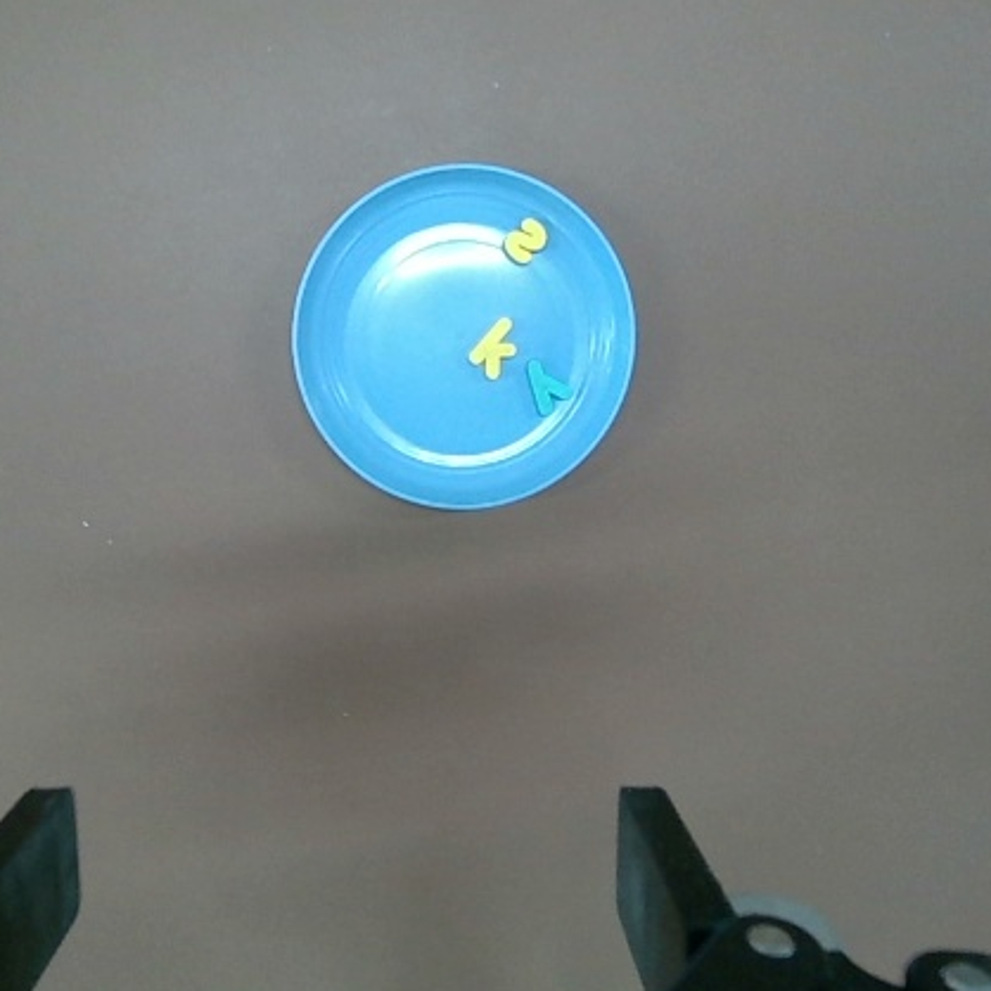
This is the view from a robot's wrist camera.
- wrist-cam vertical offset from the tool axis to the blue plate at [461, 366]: up: 8.4 cm
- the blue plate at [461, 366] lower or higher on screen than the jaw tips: higher
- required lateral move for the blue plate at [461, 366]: right
